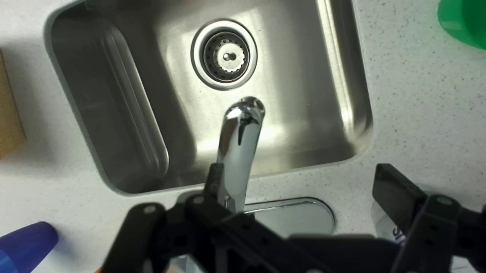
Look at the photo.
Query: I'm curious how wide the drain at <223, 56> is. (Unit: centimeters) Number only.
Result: 11.7
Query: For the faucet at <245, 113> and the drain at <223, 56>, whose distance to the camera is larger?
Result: drain
